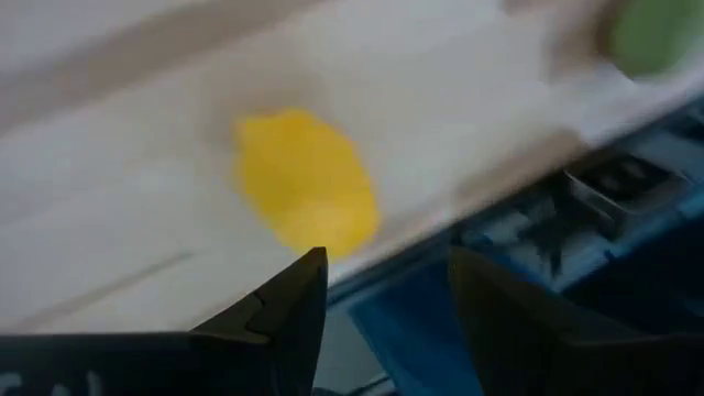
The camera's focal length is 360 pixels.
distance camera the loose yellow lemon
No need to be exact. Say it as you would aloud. one hundred nineteen millimetres
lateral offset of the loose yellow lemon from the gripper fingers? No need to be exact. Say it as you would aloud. twenty-seven millimetres left
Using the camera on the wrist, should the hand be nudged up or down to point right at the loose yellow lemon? up
